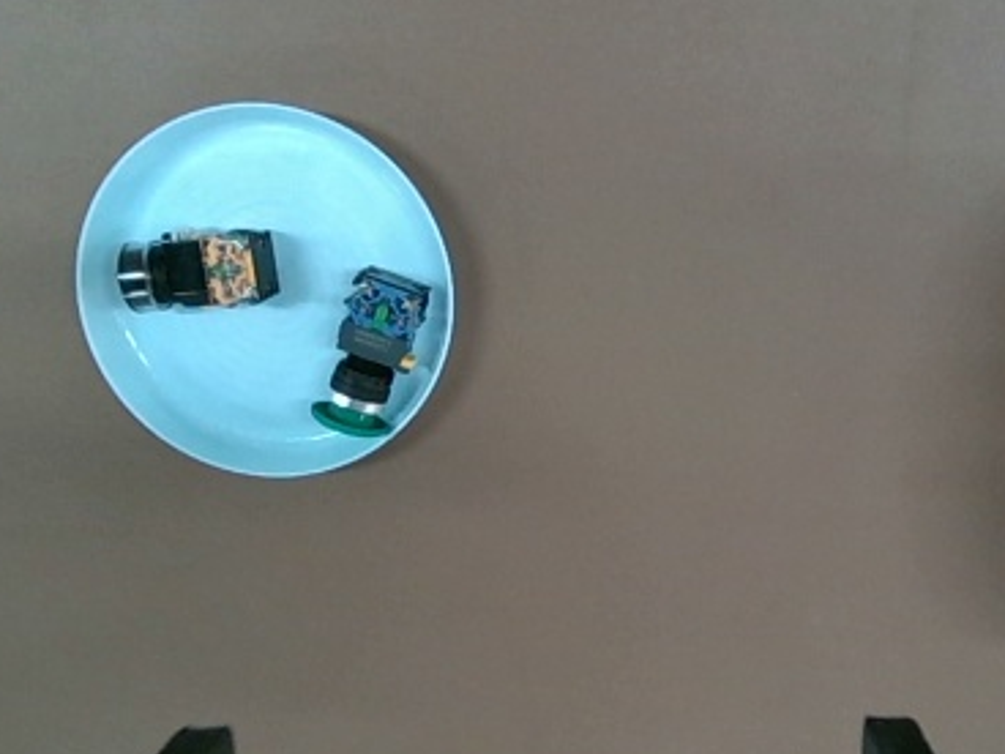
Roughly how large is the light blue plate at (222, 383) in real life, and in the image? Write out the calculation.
Real span ~ 18.4 cm
Opposite edges: (77, 290), (451, 290)
Span in the image = 451 - 77 = 374 px
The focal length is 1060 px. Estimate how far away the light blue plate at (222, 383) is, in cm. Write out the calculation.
Depth = focal length * real span / span in the image = 1060 * 18.4 / 374 = 52.1 cm
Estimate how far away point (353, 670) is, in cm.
57.2
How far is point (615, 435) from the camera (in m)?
0.542
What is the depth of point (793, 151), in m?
0.511
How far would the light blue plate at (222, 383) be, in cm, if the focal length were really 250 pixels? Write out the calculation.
Depth = focal length * real span / span in the image = 250 * 18.4 / 374 = 12.3 cm
